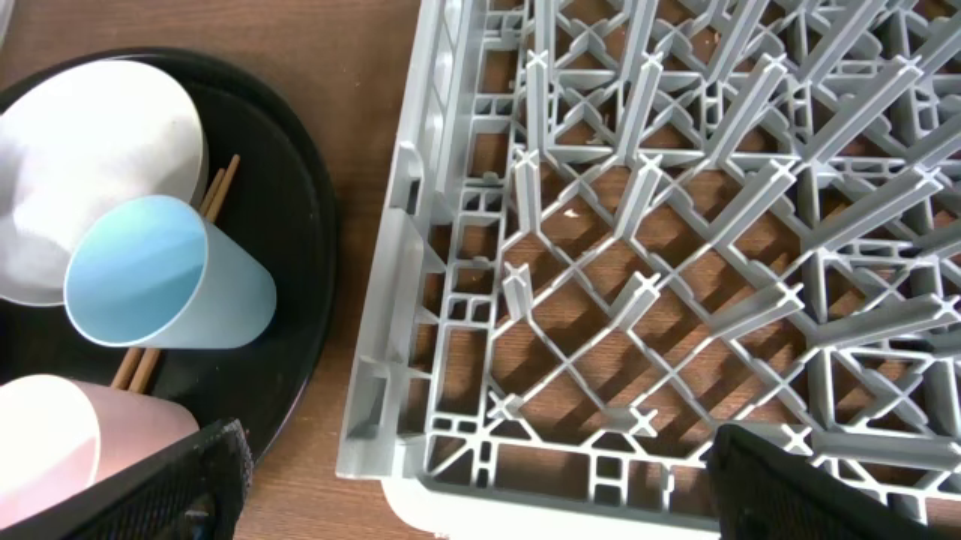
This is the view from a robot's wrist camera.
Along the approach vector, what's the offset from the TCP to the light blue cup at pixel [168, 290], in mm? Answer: 180 millimeters
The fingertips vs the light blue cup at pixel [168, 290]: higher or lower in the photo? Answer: lower
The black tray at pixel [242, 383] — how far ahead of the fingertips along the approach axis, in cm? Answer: 17.0 centimeters
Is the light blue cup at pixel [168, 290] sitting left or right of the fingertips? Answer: left
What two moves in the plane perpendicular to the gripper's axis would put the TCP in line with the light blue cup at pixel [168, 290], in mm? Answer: 181 millimeters to the left, 58 millimeters down
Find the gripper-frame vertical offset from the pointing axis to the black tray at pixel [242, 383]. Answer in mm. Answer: 117 millimeters down
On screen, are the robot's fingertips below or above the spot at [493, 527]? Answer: above
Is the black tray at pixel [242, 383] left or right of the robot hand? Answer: left
